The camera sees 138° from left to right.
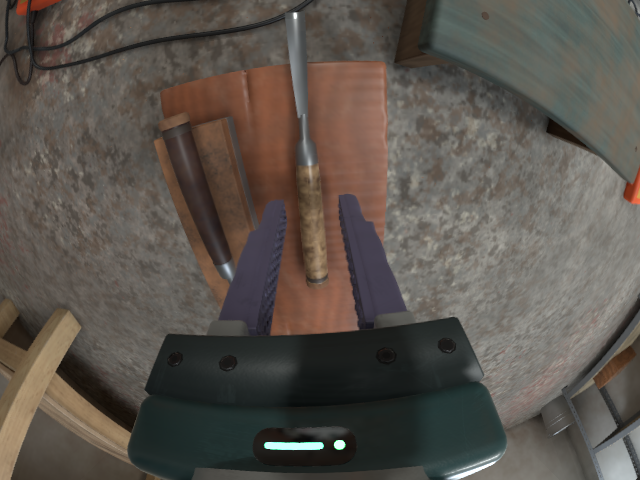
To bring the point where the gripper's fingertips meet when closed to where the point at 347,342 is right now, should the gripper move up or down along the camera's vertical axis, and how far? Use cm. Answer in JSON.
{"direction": "down", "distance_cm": 4.4}

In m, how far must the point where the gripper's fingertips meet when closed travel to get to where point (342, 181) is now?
0.038

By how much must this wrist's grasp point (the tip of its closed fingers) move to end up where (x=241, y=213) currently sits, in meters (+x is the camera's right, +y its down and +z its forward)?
(-0.047, 0.002, 0.004)

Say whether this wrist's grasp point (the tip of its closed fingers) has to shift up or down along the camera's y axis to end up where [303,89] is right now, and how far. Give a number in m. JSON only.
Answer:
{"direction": "up", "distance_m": 0.074}

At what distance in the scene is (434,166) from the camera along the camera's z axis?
1.059 ft

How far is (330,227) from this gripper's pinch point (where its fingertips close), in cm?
4.5

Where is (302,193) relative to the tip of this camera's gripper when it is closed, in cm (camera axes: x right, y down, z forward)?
(-0.7, -1.2, 1.0)

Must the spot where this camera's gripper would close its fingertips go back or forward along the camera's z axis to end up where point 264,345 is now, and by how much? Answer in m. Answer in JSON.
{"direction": "back", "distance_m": 0.107}

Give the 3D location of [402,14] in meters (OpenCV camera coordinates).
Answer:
(0.095, -0.261, 0.220)

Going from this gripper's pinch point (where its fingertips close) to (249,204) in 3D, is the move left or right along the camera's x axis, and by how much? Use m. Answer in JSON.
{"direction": "left", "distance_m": 0.045}

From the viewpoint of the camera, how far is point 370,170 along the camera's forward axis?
18.4cm

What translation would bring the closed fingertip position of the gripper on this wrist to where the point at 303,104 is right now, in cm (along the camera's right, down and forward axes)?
(-0.5, -6.5, -1.6)

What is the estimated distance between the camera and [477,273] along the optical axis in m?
0.426

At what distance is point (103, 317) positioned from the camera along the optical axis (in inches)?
18.88

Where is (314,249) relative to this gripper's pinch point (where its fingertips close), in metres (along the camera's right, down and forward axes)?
(0.001, 0.027, 0.030)

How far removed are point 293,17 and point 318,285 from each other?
196 mm

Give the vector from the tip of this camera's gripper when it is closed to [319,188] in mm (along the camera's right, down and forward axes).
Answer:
(5, -15, 11)

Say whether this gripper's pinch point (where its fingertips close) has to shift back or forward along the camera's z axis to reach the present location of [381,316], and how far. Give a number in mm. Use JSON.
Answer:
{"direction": "back", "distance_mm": 91}
